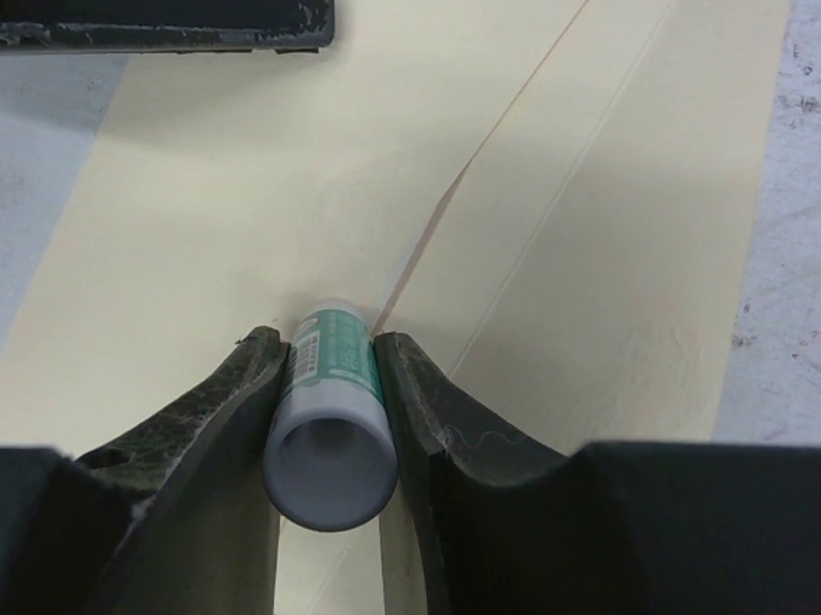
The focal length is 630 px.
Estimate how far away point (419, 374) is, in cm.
10.9
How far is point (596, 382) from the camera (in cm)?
16.2
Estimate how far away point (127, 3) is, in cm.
10.4
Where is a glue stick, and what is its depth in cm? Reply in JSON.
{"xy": [327, 453], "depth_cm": 9.4}
